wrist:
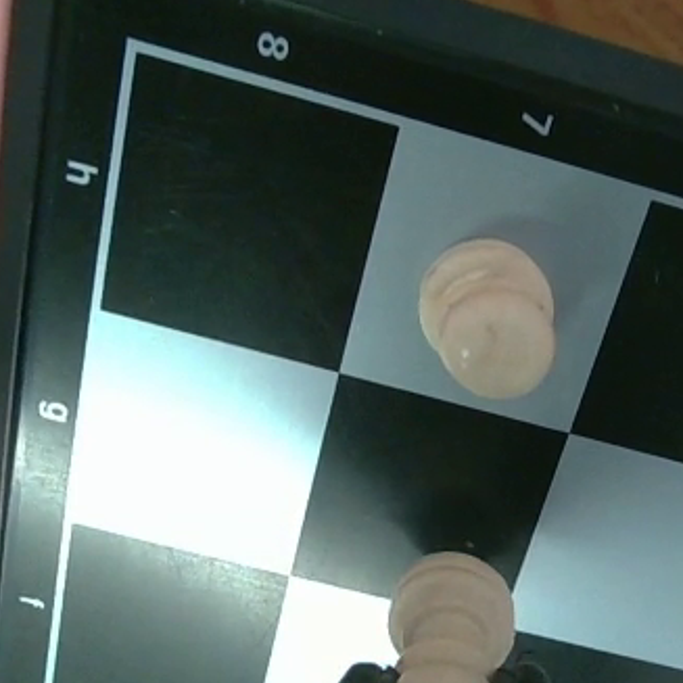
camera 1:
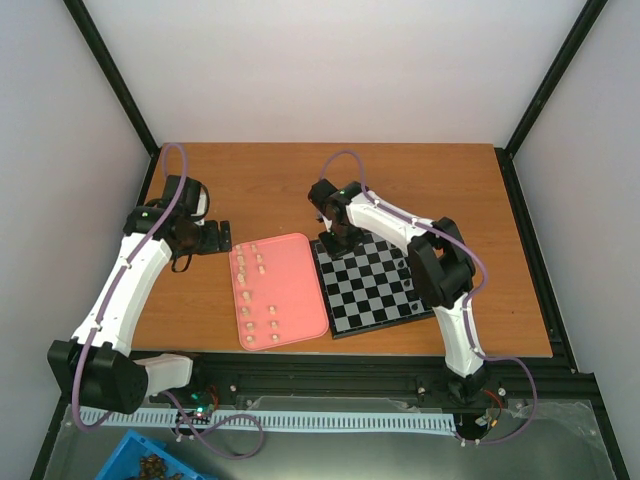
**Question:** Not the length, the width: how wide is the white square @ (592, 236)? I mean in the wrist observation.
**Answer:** 3.1 centimetres

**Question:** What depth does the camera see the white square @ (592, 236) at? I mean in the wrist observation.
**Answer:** 10.1 centimetres

